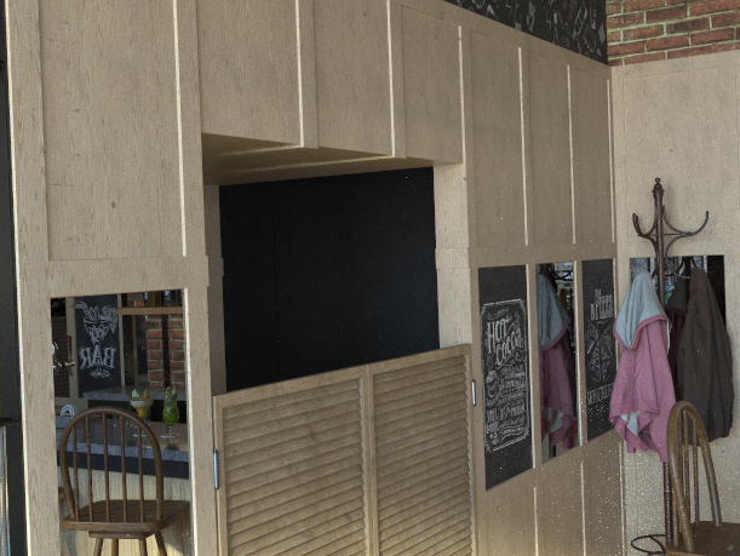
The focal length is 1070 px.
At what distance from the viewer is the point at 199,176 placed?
2.40 metres

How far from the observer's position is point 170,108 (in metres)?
2.33

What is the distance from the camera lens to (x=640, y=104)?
493cm

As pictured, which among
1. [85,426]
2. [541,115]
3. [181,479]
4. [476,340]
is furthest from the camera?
[541,115]

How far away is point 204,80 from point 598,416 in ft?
9.50

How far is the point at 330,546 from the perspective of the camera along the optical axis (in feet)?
9.40

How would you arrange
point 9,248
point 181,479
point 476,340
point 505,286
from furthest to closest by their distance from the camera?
1. point 505,286
2. point 476,340
3. point 181,479
4. point 9,248

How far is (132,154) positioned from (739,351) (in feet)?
10.9

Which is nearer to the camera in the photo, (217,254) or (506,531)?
(506,531)

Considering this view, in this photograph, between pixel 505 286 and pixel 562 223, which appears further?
pixel 562 223

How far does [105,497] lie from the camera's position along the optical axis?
214 cm

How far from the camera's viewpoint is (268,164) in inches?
130

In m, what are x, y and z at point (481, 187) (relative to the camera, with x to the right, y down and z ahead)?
(0.38, -0.32, 3.74)

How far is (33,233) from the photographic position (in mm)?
1975

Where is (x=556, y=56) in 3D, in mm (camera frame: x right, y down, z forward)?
(748, -896, 4374)

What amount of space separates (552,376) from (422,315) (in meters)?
0.79

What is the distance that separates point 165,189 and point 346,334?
111 inches

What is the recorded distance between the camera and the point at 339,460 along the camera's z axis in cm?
292

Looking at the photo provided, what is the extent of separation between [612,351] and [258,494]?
2.71 meters

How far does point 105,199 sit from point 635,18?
3.42 metres

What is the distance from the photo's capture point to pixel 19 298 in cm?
194

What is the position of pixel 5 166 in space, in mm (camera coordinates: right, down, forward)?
(-676, -207, 1936)
